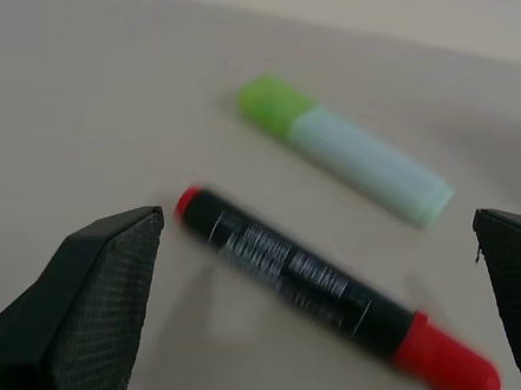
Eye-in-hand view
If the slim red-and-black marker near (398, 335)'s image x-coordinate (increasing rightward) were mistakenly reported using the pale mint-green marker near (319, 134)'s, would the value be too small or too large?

Too small

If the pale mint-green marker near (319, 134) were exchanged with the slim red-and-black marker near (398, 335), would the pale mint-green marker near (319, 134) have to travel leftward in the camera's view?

No

